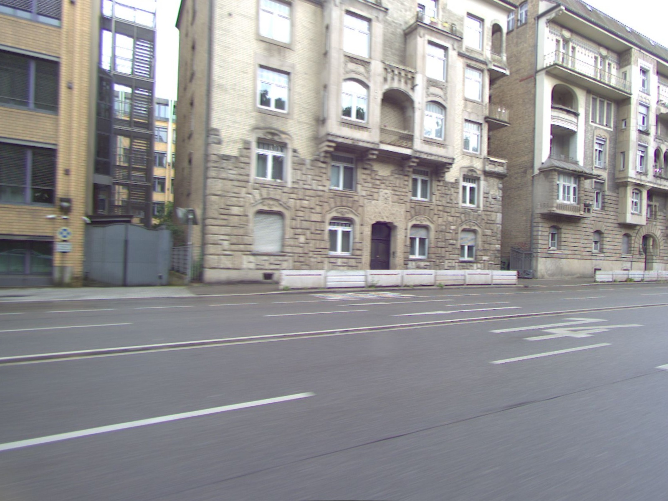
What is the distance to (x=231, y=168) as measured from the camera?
1919 cm

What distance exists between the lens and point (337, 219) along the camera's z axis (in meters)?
22.4

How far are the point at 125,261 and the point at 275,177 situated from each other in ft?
34.0

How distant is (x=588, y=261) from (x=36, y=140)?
121 ft

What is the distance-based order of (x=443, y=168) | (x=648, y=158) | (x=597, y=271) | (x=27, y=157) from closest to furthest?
1. (x=27, y=157)
2. (x=443, y=168)
3. (x=597, y=271)
4. (x=648, y=158)

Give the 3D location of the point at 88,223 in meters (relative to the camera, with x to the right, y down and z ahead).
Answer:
(-13.32, -1.42, 22.87)

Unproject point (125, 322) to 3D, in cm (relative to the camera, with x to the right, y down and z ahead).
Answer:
(-431, 144, 865)

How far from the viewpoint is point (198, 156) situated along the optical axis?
21.2 metres

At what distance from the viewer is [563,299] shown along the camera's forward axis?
14000mm

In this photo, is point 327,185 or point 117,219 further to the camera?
point 117,219

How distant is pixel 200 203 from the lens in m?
20.4

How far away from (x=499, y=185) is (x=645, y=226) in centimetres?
1921

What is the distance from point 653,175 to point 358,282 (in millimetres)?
31967

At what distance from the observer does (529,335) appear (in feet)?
24.7

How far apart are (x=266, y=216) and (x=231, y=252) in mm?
2460

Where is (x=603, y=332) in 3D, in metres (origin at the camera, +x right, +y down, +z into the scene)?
(5.21, 1.53, 7.74)

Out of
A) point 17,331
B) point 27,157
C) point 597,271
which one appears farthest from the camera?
point 597,271

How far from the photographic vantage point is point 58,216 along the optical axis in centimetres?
2003

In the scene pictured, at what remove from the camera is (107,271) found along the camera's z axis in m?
23.4

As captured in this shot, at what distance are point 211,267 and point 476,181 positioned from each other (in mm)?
17589

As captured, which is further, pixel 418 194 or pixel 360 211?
pixel 418 194

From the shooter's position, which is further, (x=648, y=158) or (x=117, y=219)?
(x=648, y=158)

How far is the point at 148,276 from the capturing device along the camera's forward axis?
2435cm
